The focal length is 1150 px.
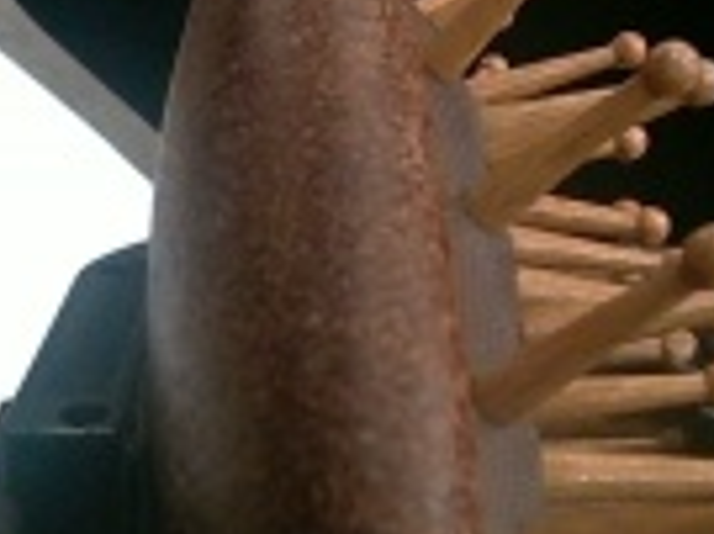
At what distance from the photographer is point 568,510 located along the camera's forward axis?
79 mm

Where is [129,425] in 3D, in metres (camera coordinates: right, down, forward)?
(-0.016, 0.011, 0.079)

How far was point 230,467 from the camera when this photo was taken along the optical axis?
66 millimetres

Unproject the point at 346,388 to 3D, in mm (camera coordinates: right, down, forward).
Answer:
(-1, 7, 64)

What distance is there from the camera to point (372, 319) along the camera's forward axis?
6.5cm

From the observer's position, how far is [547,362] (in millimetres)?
78

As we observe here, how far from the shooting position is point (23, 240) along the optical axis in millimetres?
443

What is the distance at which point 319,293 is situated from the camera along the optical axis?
0.216ft

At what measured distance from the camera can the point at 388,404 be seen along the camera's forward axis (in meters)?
0.063

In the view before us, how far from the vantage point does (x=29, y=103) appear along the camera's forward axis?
20.23 inches

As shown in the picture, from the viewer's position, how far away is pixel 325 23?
0.074m

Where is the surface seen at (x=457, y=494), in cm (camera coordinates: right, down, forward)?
(0.5, 1.2, 6.3)
